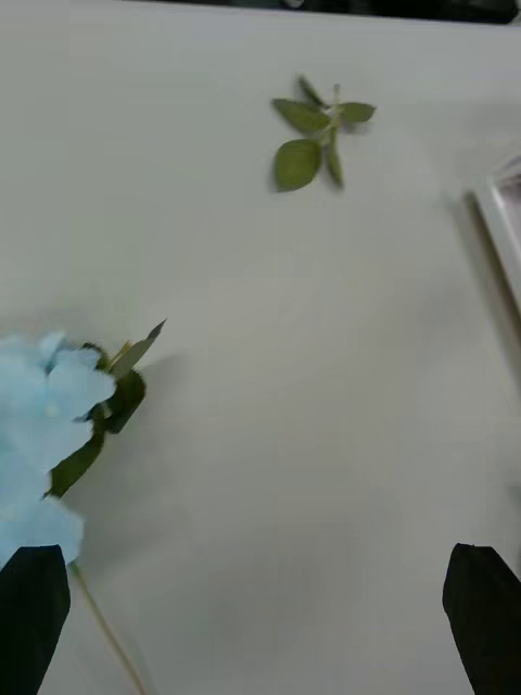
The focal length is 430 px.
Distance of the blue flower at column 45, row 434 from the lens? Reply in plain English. The blue flower at column 45, row 434 sits 19.7 cm from the camera.
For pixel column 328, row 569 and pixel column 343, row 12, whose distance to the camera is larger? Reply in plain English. Of the pair pixel column 328, row 569 and pixel column 343, row 12, the one farther out is pixel column 343, row 12.
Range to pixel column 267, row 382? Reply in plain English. The depth at pixel column 267, row 382 is 36.0 cm.
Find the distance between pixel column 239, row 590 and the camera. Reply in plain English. Relative to the camera, pixel column 239, row 590 sits at a depth of 31.9 cm.
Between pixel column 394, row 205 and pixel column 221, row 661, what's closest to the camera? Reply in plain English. Comparing pixel column 394, row 205 with pixel column 221, row 661, the nearer to the camera is pixel column 221, row 661.
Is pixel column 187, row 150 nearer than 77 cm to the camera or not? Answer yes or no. Yes.
